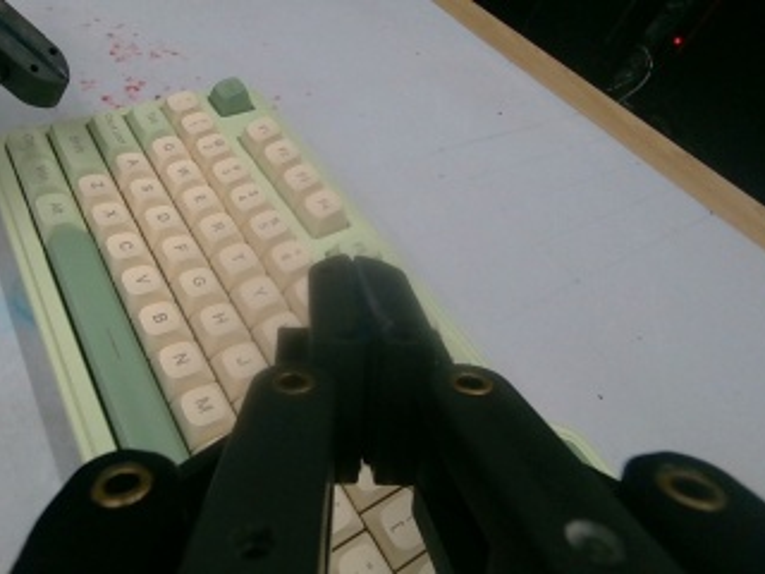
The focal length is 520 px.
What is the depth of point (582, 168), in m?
0.36
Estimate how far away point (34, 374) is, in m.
0.20
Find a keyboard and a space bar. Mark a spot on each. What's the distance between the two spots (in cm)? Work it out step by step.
Keyboard: pixel (175, 209), depth: about 22.9 cm
Space bar: pixel (137, 410), depth: about 16.6 cm
Offset across the image: about 7.4 cm
Depth offset = 22.9 - 16.6 = 6.3 cm
Straight-line distance = sqrt(offset across the image^2 + depth offset^2) = sqrt(7.4^2 + 6.3^2) = 9.7 cm
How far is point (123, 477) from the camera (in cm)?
6.1
